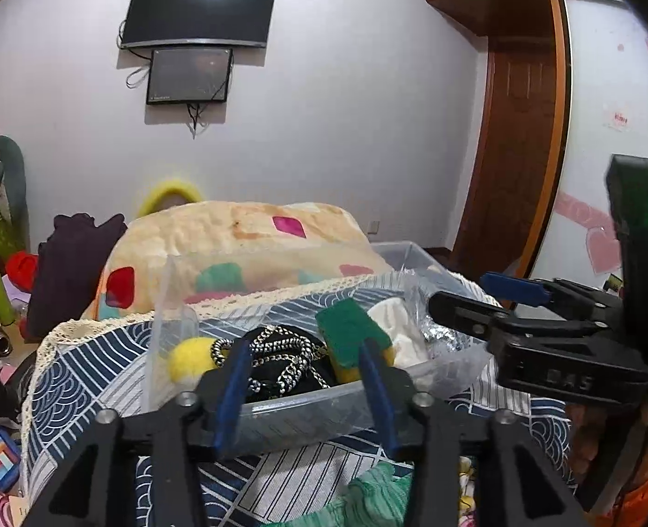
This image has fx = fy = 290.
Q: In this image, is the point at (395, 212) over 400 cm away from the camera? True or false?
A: false
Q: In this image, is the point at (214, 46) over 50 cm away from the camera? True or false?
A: true
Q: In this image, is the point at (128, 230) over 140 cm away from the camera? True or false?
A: false
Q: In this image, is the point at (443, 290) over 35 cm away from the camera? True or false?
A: false
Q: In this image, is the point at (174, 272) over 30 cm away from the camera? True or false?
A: false
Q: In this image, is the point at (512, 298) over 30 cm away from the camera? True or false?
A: false
